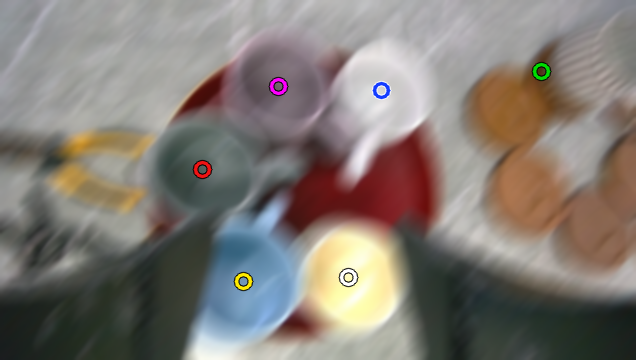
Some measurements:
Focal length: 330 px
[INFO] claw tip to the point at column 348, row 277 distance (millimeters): 217
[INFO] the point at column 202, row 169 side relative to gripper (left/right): left
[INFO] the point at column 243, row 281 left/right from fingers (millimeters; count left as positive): +68
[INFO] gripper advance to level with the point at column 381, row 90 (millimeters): 213
